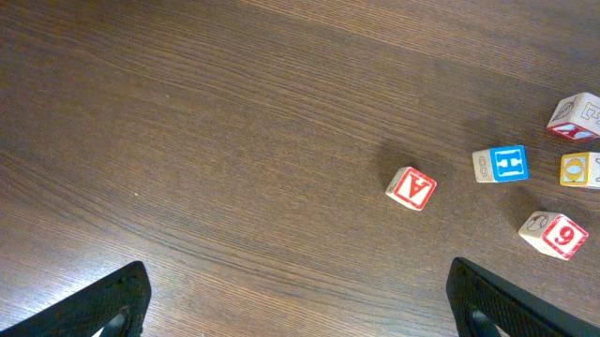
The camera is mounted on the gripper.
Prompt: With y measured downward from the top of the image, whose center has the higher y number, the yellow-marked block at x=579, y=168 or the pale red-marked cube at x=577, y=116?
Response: the yellow-marked block

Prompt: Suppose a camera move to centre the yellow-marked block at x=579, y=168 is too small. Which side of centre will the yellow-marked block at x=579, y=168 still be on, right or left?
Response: right

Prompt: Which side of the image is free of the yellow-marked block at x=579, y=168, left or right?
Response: left

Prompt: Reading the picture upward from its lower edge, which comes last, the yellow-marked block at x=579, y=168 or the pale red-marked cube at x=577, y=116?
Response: the pale red-marked cube

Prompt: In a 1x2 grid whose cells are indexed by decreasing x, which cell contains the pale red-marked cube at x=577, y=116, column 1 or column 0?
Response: column 0

